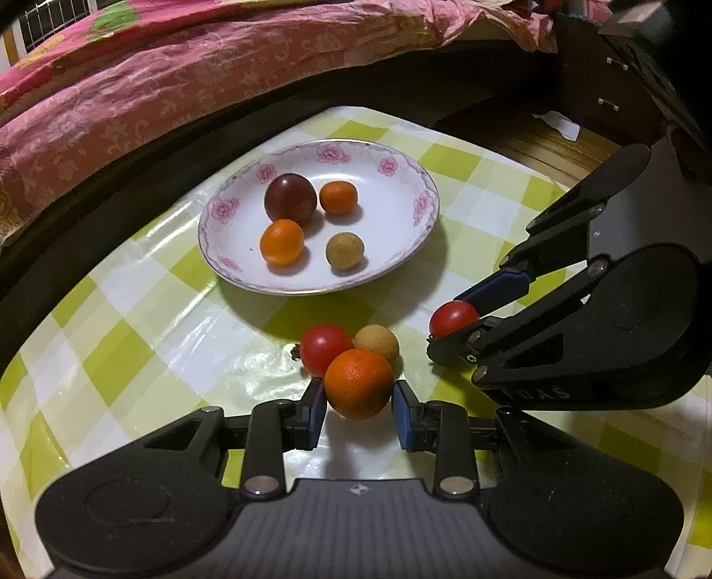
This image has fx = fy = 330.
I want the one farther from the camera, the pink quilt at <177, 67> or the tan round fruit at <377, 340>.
the pink quilt
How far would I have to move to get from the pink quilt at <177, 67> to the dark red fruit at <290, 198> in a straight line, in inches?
8.2 inches
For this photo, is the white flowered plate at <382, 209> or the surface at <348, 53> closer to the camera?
the white flowered plate at <382, 209>
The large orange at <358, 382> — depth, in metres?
0.141 metres
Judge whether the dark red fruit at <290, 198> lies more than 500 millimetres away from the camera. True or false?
false
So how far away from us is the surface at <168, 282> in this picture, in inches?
9.4 inches
